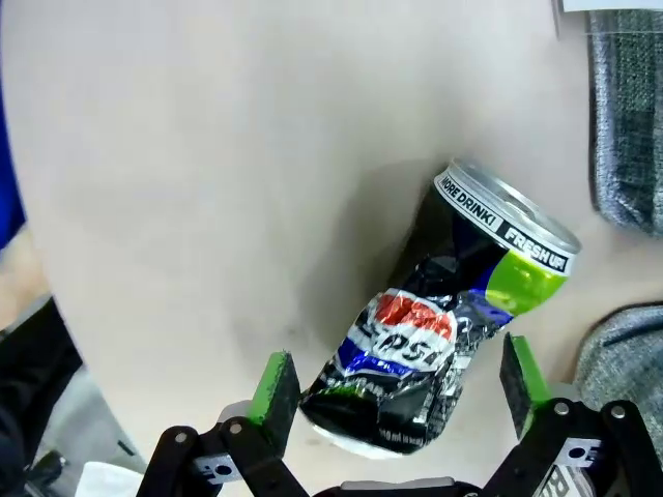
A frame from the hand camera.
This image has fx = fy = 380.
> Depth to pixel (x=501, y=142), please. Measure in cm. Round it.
13 cm
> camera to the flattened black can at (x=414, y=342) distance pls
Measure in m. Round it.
0.12 m
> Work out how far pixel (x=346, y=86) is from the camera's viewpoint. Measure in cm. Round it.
13 cm
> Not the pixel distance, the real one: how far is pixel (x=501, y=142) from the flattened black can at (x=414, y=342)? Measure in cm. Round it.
8 cm
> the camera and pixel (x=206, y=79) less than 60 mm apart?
no
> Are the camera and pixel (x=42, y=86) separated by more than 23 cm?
no
